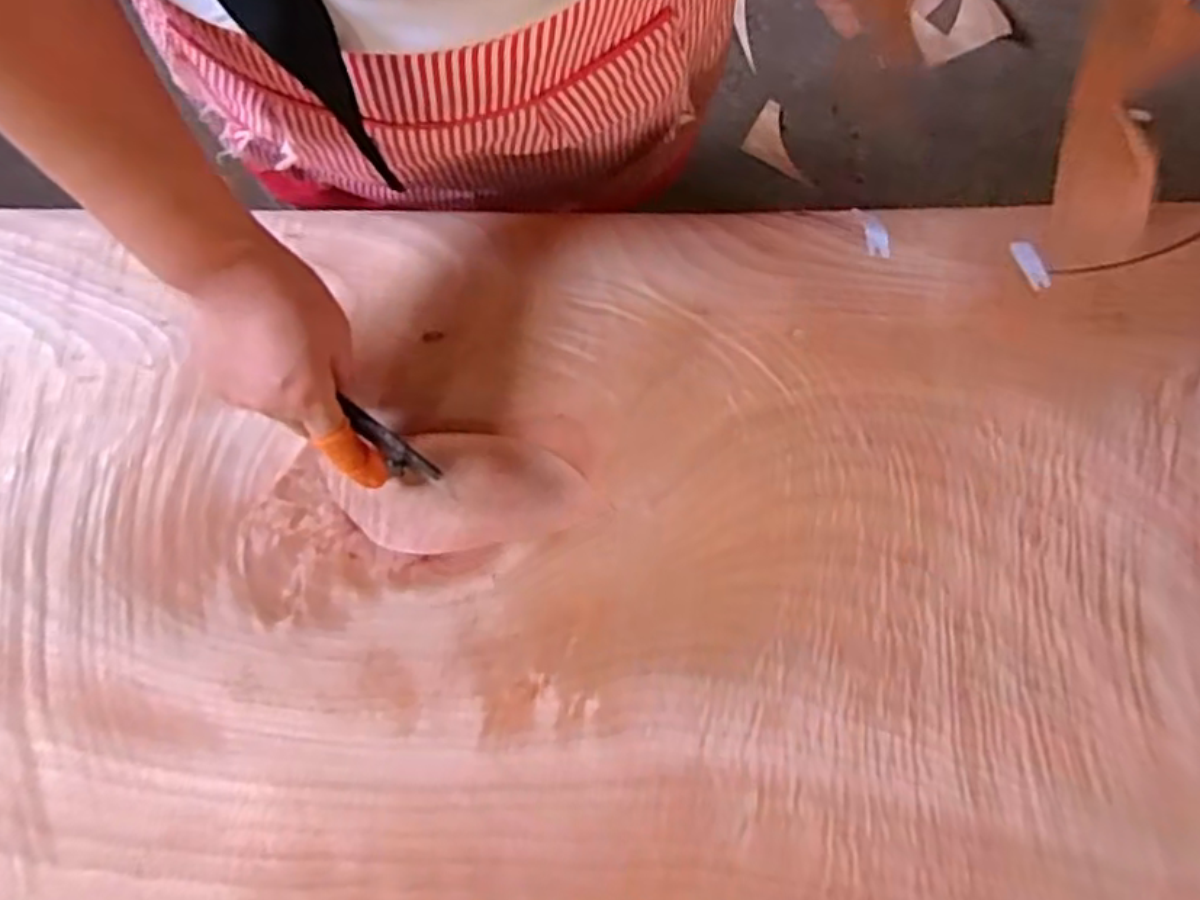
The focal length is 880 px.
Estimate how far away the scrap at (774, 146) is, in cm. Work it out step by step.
Opposite edges: (771, 100), (805, 185)
Physical size: about 14.1 cm
Size in the image = sqrt((805 - 771)^2 + (185 - 100)^2) = 92 px
Distance from the camera = focal length * physical size / size in the image = 880 * 14.1 / 92 = 134.9 cm
